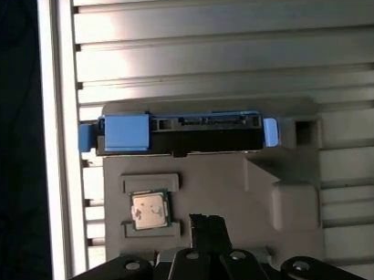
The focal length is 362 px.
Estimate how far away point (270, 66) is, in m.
0.38
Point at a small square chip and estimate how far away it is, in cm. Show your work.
Location: (148, 207)
Edges: (131, 212), (168, 209)
Apparent span = sqrt((168 - 131)**2 + (212 - 209)**2) = 37 px
True span ~ 3.5 cm
Depth = focal length * true span / apparent span = 362 * 3.5 / 37 = 34.2 cm
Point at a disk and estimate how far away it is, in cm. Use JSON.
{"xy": [193, 131], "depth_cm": 21.6}
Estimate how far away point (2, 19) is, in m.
1.19
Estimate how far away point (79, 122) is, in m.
0.37
